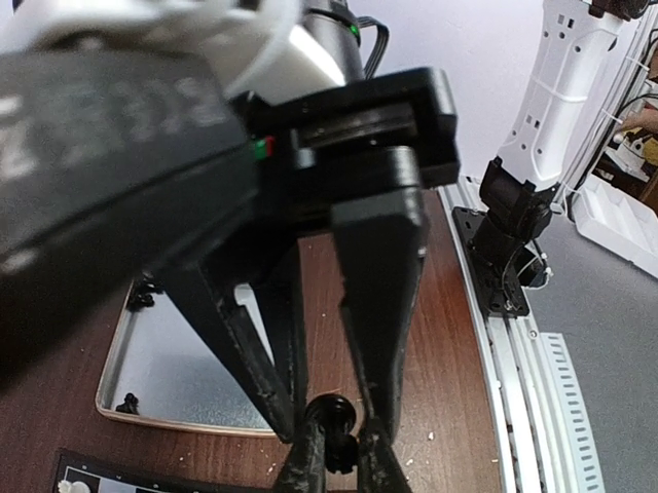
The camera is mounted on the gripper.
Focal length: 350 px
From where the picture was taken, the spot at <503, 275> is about 16.0 inches away.
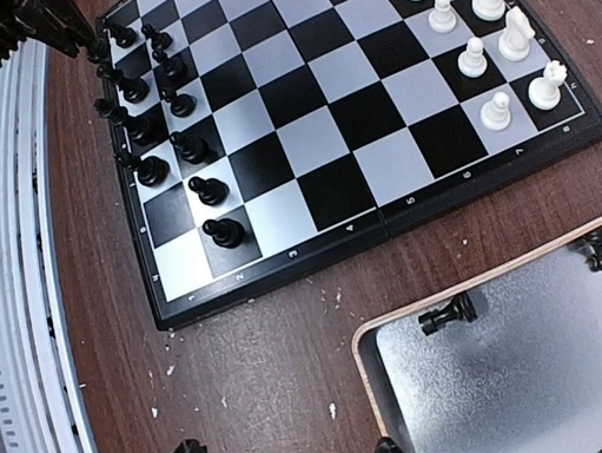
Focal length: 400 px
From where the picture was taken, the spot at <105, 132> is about 11.0 inches away.
